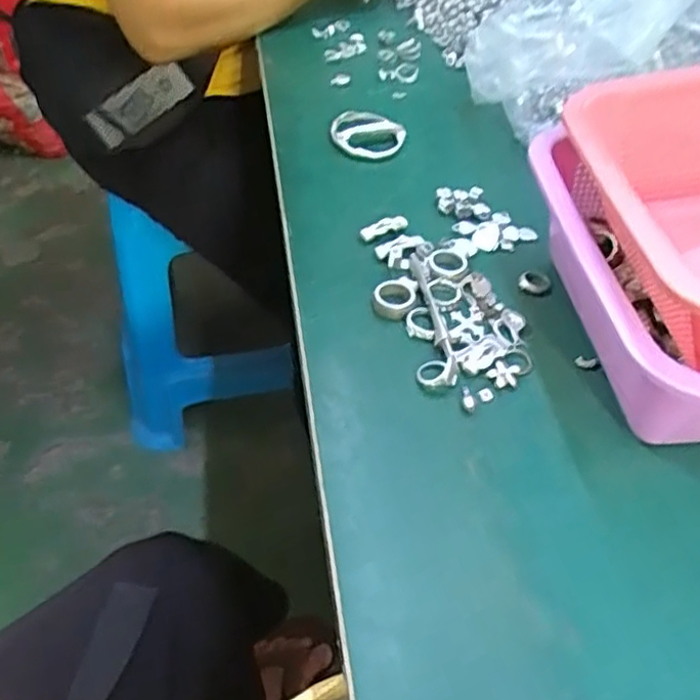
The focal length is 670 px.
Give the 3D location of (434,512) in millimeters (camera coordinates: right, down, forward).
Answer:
(41, 79, 326)

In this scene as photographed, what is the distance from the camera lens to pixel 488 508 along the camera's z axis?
0.329m

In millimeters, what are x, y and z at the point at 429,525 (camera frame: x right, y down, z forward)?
(38, 84, 320)

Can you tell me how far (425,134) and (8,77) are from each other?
1565 mm

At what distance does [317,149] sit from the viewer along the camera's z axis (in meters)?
0.552

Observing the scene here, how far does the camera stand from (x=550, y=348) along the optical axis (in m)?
0.403

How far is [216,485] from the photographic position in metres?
1.230

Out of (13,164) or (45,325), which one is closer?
(45,325)

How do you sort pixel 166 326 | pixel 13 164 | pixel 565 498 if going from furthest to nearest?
pixel 13 164 → pixel 166 326 → pixel 565 498

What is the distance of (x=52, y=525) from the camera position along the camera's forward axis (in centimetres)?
111.0

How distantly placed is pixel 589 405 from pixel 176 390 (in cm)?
89.0

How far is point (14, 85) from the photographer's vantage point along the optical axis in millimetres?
1736

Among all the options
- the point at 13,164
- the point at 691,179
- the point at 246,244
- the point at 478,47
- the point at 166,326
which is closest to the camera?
the point at 691,179

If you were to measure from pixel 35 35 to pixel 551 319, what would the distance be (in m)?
0.694

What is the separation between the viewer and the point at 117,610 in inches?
18.35

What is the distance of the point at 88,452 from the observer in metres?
1.208

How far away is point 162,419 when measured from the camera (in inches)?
46.89

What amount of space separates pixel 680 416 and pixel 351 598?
181 mm

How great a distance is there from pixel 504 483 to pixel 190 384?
87.8 cm

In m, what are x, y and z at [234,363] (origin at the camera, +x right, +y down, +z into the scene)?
(-0.193, 0.023, 1.120)

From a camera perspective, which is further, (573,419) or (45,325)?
(45,325)

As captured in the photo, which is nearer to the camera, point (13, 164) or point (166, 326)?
point (166, 326)

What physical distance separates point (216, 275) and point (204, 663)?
82.0cm
